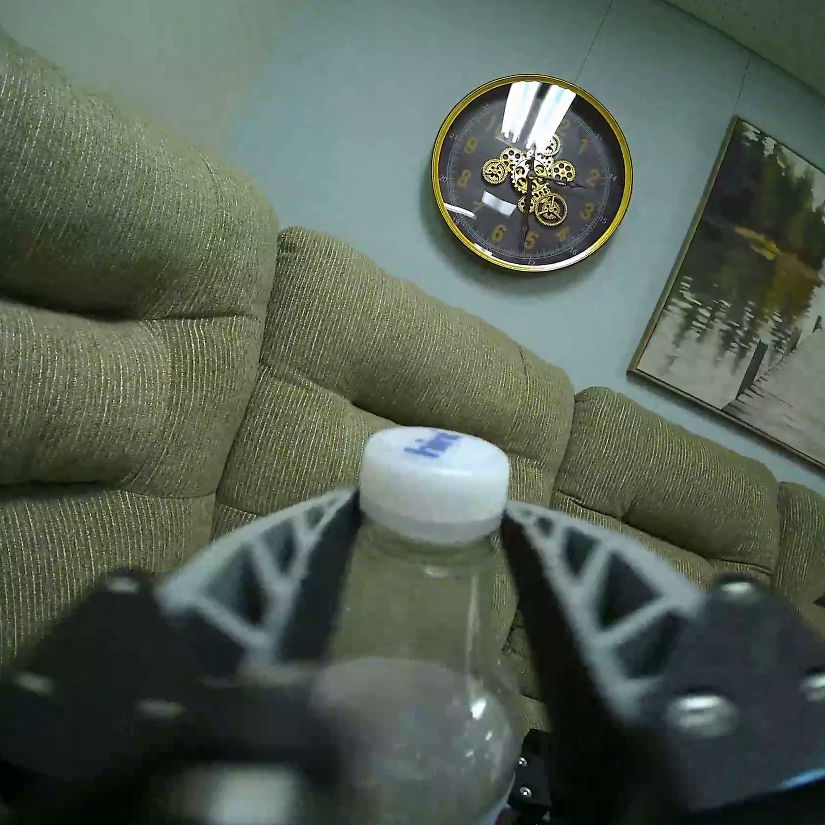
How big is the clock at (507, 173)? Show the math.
True size ≈ 59.3 cm
Edges: (431, 173), (631, 173)
Apparent size = 631 − 431 = 200 px
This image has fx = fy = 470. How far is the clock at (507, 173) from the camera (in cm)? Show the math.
Depth = focal length × true size ÷ apparent size = 470 × 59.3 ÷ 200 = 139.4 cm
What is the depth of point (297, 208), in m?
1.415
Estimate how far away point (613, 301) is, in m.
1.437
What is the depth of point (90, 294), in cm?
50.5
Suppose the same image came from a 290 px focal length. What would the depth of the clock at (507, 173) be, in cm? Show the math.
Depth = focal length × true size ÷ apparent size = 290 × 59.3 ÷ 200 = 86.0 cm
